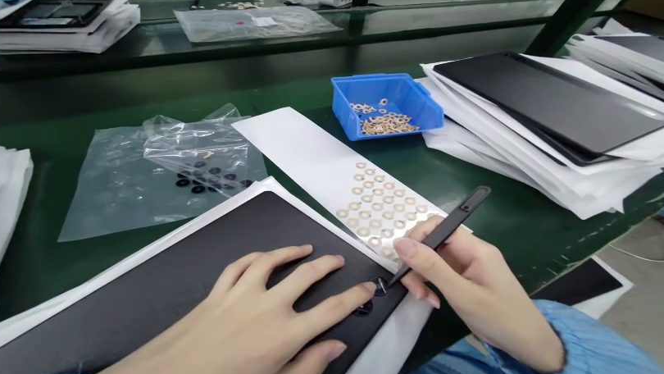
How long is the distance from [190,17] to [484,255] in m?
0.976

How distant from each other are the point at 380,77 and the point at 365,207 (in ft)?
0.847

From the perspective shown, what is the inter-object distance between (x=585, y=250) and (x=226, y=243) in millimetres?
348

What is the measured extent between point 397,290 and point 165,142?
1.110 ft

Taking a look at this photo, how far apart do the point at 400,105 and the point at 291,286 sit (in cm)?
37.4

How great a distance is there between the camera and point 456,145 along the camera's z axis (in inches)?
12.97

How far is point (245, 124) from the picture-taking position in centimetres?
35.5

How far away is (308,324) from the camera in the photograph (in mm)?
146

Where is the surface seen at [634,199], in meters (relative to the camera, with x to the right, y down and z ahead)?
(0.375, 0.019, 0.319)

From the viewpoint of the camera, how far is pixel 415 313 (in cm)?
19.0

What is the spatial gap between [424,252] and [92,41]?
0.754 metres

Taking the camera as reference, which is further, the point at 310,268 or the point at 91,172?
the point at 91,172

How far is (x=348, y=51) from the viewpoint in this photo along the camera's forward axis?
1.025 m

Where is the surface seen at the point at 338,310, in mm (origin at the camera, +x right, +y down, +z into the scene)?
(4, 94, 155)

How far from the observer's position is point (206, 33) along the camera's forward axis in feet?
1.936

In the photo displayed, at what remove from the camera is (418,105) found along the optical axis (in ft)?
1.158

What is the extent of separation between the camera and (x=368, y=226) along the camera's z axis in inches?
10.56

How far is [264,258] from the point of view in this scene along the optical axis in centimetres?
16.5

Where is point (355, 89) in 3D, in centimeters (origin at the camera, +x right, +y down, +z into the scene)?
(3.6, -19.4, 36.5)
